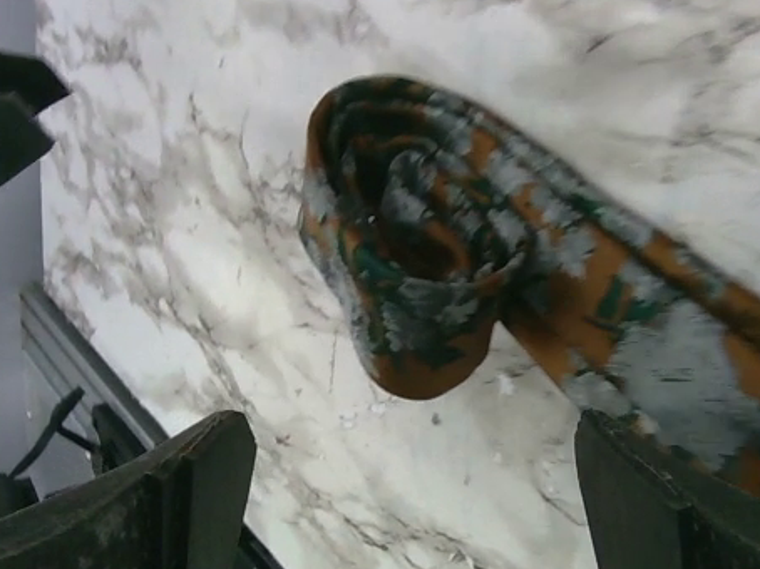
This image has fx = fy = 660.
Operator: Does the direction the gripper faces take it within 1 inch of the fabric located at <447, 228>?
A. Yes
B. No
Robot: A.
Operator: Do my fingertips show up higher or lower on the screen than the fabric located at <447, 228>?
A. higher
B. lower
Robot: B.
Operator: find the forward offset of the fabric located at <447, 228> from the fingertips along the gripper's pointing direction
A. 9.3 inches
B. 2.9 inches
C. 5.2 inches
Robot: B.
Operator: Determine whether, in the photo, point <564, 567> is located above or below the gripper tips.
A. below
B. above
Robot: A.
